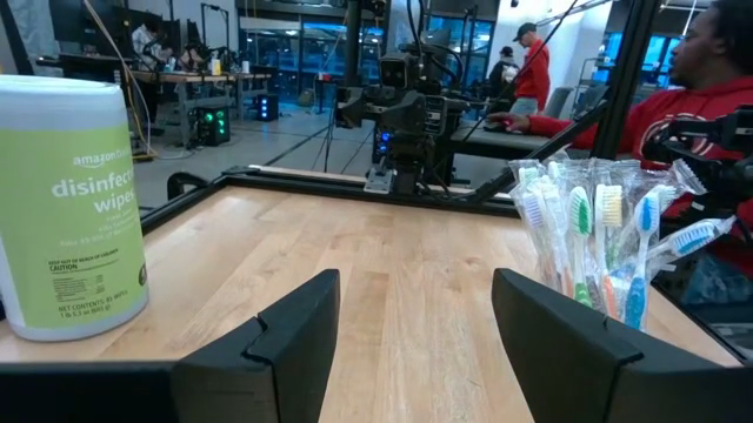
Q1. What is the distance that the fingertips are from the toothbrush located at [650, 205]? Reply in plain English.
A1. Estimated at 25.6 cm.

